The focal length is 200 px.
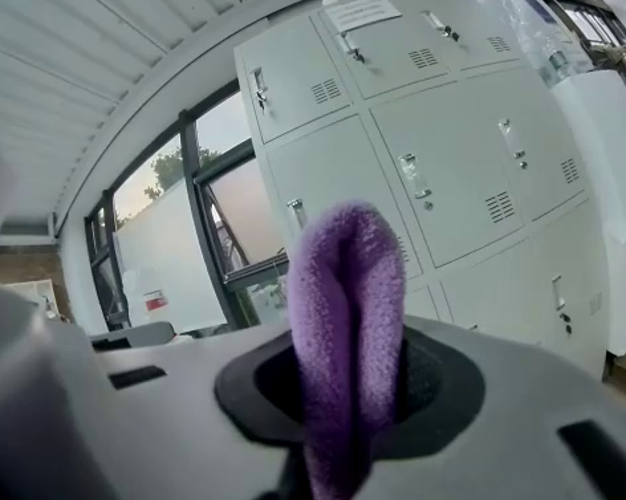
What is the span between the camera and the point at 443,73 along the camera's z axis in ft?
1.056

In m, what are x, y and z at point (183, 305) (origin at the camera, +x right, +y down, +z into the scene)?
(-1.181, 0.532, 1.750)

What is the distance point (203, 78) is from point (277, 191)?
161.8 cm

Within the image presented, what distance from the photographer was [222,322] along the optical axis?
1630 millimetres

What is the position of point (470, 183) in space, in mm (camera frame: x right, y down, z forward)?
(361, -143, 355)

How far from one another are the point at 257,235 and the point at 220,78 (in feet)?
4.363

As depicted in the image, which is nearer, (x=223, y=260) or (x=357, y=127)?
(x=357, y=127)

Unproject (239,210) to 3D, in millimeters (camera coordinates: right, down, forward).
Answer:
(-580, -295, 1536)

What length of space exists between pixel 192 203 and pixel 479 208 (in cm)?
170.4

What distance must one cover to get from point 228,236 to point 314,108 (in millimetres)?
1408

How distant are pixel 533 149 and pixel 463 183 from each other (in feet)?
0.829

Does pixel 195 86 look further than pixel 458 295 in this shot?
Yes

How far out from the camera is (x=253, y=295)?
173.5cm

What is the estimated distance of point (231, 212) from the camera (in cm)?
156.7

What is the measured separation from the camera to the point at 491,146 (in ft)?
1.053

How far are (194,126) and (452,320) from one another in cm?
220.3

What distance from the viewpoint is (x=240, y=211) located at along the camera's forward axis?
1.537 metres

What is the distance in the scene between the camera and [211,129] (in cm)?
149.2

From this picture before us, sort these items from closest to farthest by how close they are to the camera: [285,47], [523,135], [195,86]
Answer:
[523,135] < [285,47] < [195,86]

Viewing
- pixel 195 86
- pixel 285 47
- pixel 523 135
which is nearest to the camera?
pixel 523 135

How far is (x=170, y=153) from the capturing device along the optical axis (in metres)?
1.619

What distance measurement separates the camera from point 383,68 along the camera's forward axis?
368 mm
